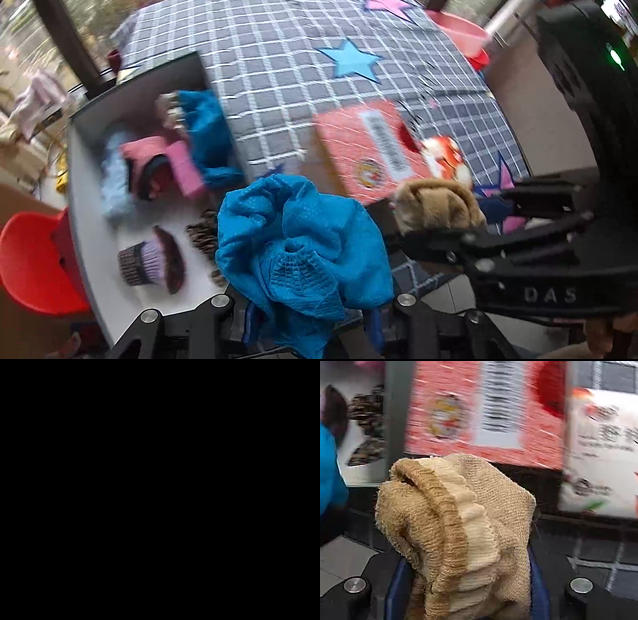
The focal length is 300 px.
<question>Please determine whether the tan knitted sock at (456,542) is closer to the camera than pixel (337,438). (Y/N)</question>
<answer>Y.</answer>
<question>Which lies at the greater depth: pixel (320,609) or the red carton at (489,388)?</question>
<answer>red carton at (489,388)</answer>
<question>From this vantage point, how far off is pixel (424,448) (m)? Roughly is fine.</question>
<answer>0.14</answer>
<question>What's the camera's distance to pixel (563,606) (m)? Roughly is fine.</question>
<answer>0.08</answer>
